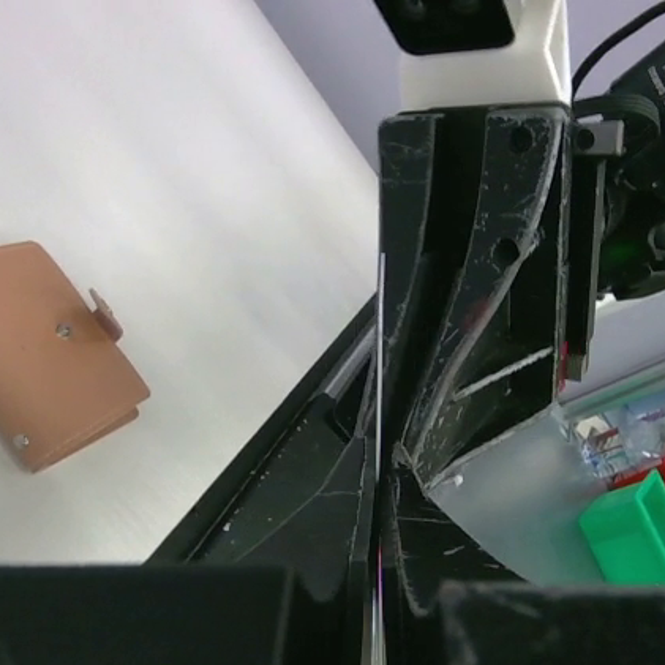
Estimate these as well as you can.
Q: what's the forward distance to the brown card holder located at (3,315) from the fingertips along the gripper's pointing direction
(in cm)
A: Approx. 12.9 cm.
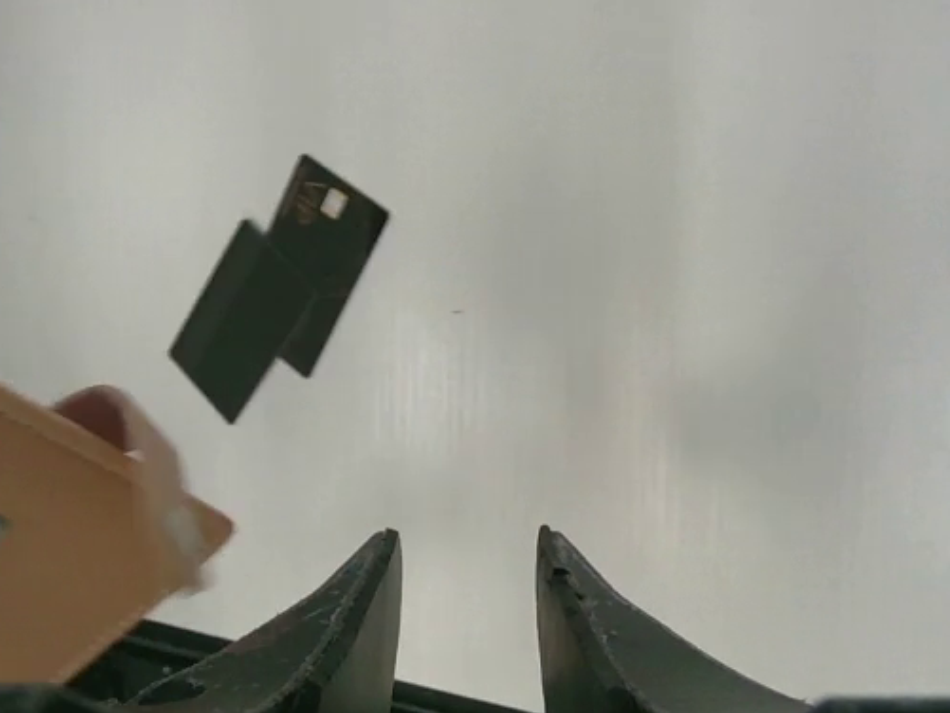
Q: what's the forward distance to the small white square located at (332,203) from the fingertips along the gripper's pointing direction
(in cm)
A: Approx. 20.7 cm.
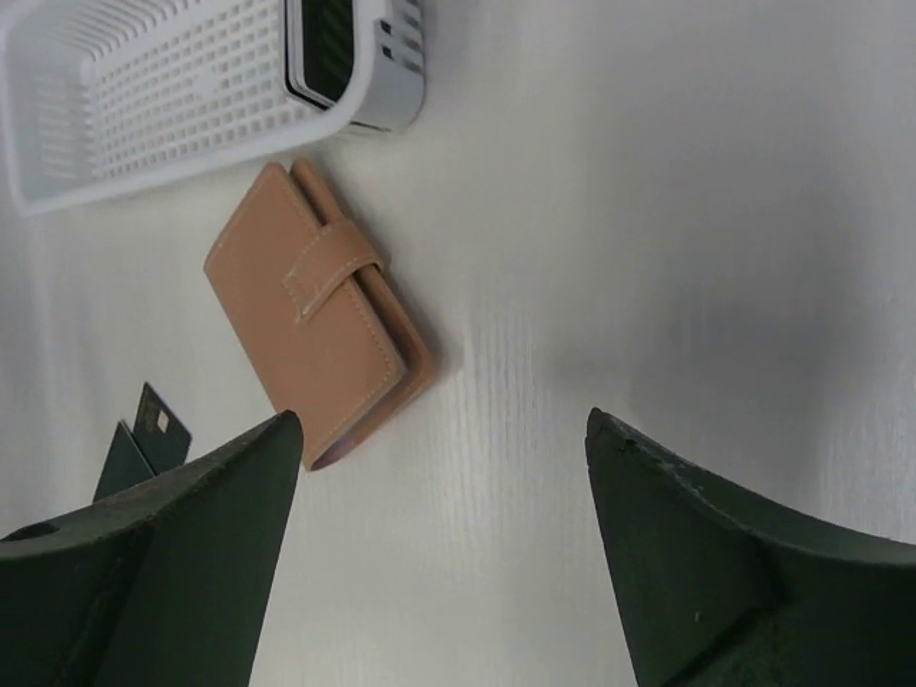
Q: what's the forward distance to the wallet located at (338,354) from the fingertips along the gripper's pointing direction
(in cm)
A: Approx. 4.9 cm.
